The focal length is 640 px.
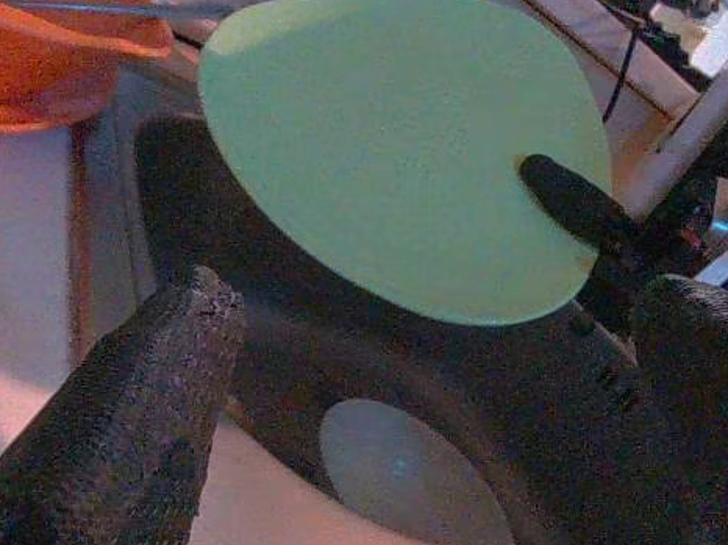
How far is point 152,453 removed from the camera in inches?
2.64

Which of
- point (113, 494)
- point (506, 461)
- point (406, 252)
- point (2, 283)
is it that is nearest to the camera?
point (113, 494)

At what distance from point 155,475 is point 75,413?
0.035 feet

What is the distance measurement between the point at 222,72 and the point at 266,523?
0.648 feet

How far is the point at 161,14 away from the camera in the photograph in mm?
328

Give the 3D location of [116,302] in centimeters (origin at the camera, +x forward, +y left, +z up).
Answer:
(22.1, 8.6, -1.0)

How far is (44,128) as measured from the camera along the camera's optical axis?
0.27 meters

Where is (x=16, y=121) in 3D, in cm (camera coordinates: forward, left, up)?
(26.2, 14.4, 6.3)

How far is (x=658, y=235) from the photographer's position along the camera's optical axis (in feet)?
1.03

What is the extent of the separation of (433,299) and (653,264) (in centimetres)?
11.6

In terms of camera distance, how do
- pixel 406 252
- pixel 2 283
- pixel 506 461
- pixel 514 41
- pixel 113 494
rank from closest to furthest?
pixel 113 494 → pixel 2 283 → pixel 406 252 → pixel 514 41 → pixel 506 461

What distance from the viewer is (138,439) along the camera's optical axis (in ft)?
0.21

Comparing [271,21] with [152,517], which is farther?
[271,21]

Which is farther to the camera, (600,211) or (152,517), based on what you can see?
(600,211)

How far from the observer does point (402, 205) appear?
0.30 m

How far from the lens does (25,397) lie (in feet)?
0.55

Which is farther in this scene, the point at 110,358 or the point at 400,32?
the point at 400,32

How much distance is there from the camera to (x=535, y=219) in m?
0.32

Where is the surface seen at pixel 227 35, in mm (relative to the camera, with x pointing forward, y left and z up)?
(295, 64, 112)

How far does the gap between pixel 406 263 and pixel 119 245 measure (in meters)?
0.12

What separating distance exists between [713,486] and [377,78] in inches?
10.90

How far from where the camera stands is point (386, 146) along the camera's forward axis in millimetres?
309

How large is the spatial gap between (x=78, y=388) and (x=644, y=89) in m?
0.66
